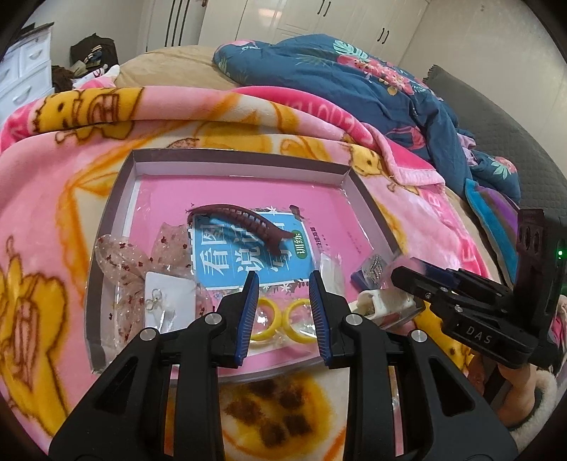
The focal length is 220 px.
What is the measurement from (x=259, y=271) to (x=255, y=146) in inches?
8.07

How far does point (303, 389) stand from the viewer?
14.2 cm

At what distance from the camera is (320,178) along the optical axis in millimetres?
311

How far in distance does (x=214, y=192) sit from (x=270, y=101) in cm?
20.7

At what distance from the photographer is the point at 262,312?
0.538 ft

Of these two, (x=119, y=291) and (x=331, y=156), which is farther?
(x=331, y=156)

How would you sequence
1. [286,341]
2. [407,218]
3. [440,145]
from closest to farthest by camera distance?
1. [286,341]
2. [407,218]
3. [440,145]

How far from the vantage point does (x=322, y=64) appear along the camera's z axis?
1.385ft

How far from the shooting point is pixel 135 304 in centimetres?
12.2

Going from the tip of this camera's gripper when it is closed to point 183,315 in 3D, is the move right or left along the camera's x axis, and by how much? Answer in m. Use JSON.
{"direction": "left", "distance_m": 0.063}

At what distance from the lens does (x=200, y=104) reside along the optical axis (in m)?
0.276

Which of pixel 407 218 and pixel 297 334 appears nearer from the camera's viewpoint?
pixel 297 334

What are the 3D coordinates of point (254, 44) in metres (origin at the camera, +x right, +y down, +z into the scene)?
(-0.105, -0.654, 0.582)

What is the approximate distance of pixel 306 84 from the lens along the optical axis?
41.8 cm

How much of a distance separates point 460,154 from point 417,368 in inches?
28.96

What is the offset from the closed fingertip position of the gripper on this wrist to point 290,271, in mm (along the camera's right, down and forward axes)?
(7, 10, 79)

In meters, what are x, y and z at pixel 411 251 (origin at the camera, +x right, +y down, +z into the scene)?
(0.193, 0.039, 0.288)

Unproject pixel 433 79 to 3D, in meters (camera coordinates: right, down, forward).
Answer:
(1.422, -1.380, 1.336)

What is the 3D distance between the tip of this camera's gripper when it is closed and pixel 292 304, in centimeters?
4.2

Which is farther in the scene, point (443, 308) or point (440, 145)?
point (440, 145)

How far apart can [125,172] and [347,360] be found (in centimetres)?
24.7

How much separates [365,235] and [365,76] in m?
0.412

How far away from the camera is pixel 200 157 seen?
0.768ft

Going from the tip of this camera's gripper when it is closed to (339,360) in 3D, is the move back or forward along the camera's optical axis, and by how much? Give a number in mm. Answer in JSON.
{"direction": "back", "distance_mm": 67}

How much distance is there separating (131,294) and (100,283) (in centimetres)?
3.0

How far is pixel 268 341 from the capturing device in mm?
158

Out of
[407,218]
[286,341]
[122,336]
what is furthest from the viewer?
[407,218]
